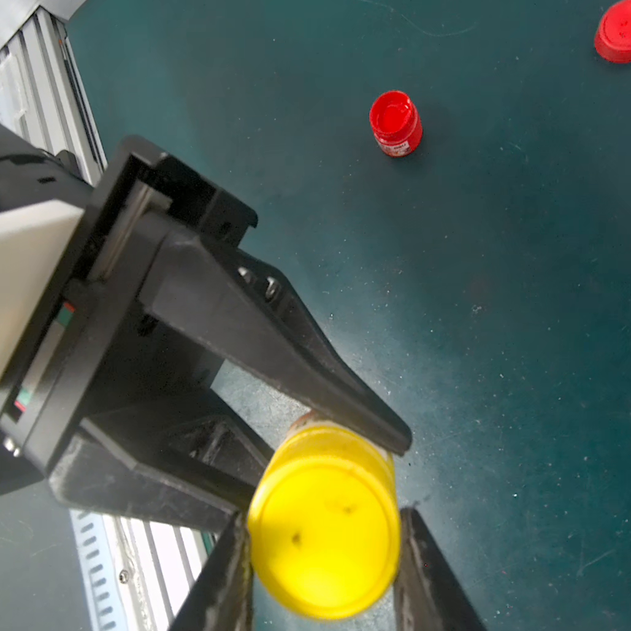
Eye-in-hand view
<question>State the position of the open red jar relative to the fingertips of the gripper as x, y, z values in meters, with the camera axes being x right, y down, z forward.</question>
<answer>(0.058, -0.167, 0.199)</answer>
<question>Work out the vector from the gripper's fingertips to the yellow lid, giving x, y, z in meters along the camera axes x right, y down, z forward.</question>
<answer>(0.001, -0.004, -0.011)</answer>
